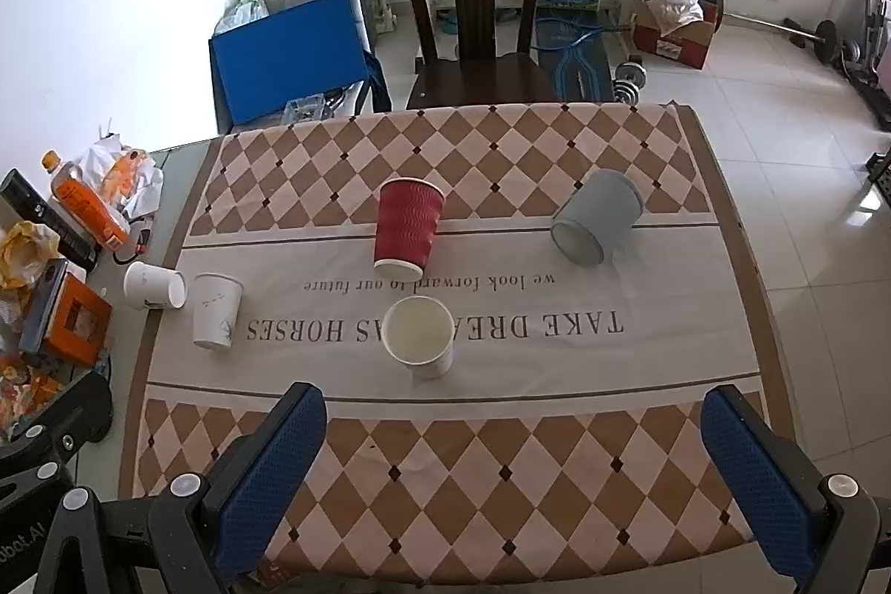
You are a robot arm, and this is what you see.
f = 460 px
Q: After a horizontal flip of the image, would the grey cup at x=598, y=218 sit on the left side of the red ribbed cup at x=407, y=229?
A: yes
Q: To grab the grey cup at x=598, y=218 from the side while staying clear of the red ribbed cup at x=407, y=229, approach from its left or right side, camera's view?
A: right
